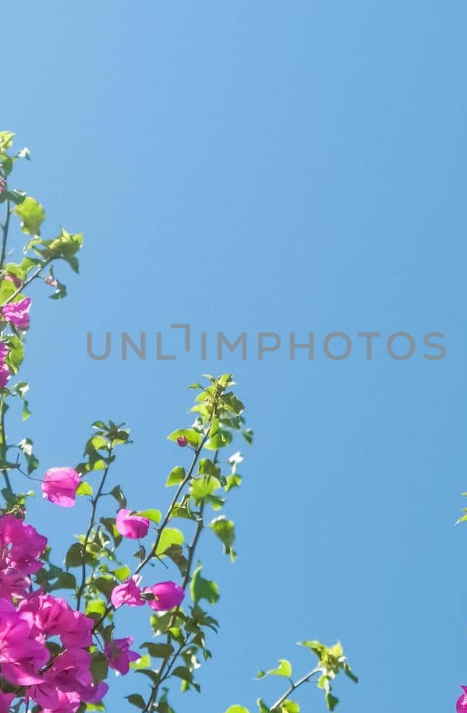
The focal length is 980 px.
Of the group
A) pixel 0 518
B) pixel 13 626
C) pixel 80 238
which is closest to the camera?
pixel 13 626

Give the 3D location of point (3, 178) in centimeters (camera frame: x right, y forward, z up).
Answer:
(-59, 252, 46)

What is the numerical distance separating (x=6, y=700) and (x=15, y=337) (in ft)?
3.69

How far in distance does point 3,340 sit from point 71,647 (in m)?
0.97

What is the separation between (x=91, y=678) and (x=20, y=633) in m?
0.47

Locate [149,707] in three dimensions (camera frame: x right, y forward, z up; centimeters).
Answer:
(-21, 251, -89)

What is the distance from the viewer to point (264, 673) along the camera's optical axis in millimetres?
2446

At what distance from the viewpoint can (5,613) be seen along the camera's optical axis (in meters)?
1.56

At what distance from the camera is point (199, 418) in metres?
2.86

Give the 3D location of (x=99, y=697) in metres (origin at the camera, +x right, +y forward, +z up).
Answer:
(-0.31, 2.26, -0.78)

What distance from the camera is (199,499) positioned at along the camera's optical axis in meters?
2.74

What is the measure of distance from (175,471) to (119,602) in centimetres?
50

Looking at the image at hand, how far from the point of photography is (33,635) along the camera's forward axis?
1.80 meters

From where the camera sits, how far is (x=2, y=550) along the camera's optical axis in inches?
84.0

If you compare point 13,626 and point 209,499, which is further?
point 209,499

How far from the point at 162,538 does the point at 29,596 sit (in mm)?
664

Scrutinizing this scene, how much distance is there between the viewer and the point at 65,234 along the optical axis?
2.61 metres

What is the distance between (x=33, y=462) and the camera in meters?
2.52

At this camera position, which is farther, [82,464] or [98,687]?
[82,464]

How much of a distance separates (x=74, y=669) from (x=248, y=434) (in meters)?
1.07

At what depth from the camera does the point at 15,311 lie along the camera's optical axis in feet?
8.48

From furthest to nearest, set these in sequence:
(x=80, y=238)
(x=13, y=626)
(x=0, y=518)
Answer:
(x=80, y=238) > (x=0, y=518) > (x=13, y=626)

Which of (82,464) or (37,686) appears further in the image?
(82,464)
